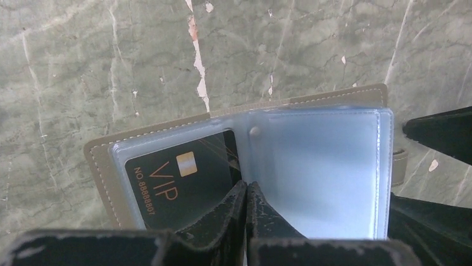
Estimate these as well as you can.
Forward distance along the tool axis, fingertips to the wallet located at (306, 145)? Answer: 1.0 centimeters.
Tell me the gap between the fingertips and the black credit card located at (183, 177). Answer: 3.5 centimeters.
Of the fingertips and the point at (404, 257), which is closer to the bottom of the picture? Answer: The point at (404, 257).
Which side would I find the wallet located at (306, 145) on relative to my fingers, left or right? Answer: Right.
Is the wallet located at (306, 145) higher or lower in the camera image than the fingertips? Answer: Higher.
